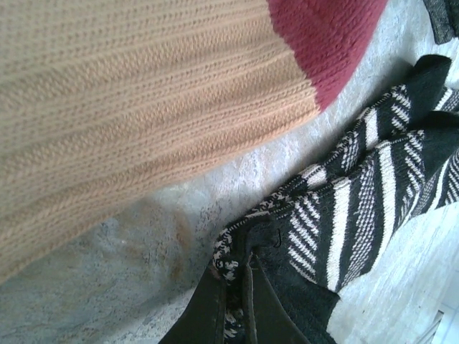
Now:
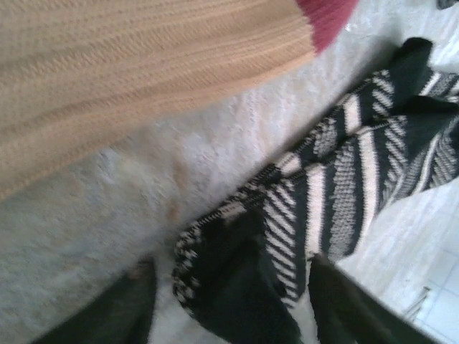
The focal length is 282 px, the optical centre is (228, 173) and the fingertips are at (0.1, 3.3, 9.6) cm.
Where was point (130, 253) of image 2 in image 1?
[131, 317]
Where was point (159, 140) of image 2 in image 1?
[161, 201]
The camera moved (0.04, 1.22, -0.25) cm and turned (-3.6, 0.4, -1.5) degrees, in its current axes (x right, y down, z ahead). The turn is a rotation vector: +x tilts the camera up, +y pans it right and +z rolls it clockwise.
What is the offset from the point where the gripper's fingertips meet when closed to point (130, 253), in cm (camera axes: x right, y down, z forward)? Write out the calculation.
Same point in image 1: (131, 317)
Lens distortion: small
Without the rotation = (131, 317) rotated by (3.6, -0.4, 1.5) degrees = (128, 293)
Shift in y = 293 − 253 = 40 px
Pixels from centre = 293 − 173 = 120 px
Depth = (focal length × move down − pixels from centre × move ahead) ÷ shift = (282 × 1.22 − 120 × (-0.25)) ÷ 40 = (344.04 − (-30)) ÷ 40 = 374.04 ÷ 40 = 9.4 cm
Right of the camera = (x − centre x) × depth ÷ focal length = (130 − 228) × 9.4 ÷ 282 = -3.3 cm
Down from the camera = (y − centre y) × depth ÷ focal length = (253 − 173) × 9.4 ÷ 282 = 2.7 cm
From the fingertips = (right, down, depth) − fingertips = (-3.3, 2.7, 9.4) − (0.1, 3.3, 9.6) = (-3.4, -0.6, -0.2) cm
If I closed now, would that point be between the fingertips? maybe
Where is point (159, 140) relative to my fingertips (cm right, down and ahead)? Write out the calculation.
Same point in image 1: (161, 201)
Lens distortion: small
Without the rotation = (161, 201) rotated by (3.6, -0.4, 1.5) degrees = (159, 181)
Shift in y = 181 − 140 = 41 px
Pixels from centre = 181 − 173 = 8 px
Depth = (focal length × move down − pixels from centre × move ahead) ÷ shift = (282 × 1.22 − 8 × (-0.25)) ÷ 41 = (344.04 − (-2)) ÷ 41 = 346.04 ÷ 41 = 8.4 cm
Right of the camera = (x − centre x) × depth ÷ focal length = (159 − 228) × 8.4 ÷ 282 = -2.1 cm
Down from the camera = (y − centre y) × depth ÷ focal length = (140 − 173) × 8.4 ÷ 282 = -1.0 cm
From the fingertips = (right, down, depth) − fingertips = (-2.1, -1.0, 8.4) − (0.1, 3.3, 9.6) = (-2.2, -4.3, -1.2) cm
If I closed now, would that point be between the fingertips? no
